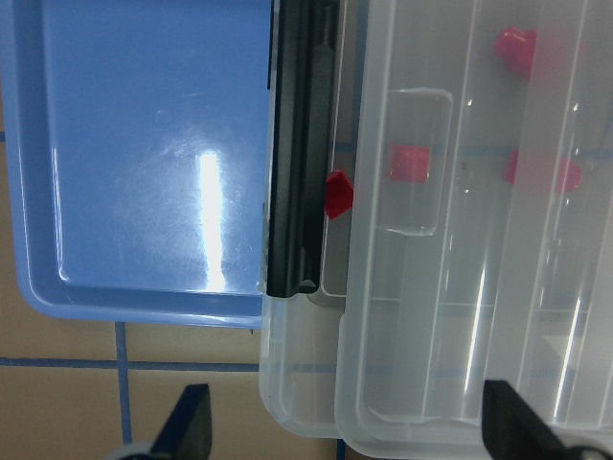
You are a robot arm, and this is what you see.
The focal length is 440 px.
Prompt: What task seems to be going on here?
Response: Possibly sorting small red pieces

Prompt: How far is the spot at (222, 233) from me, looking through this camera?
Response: approximately 43.8 cm

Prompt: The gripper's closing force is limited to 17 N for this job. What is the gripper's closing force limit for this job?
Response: 17 N

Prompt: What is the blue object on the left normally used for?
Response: It looks like a tray, which is normally used for holding or carrying things.

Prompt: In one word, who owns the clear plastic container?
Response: Unknown

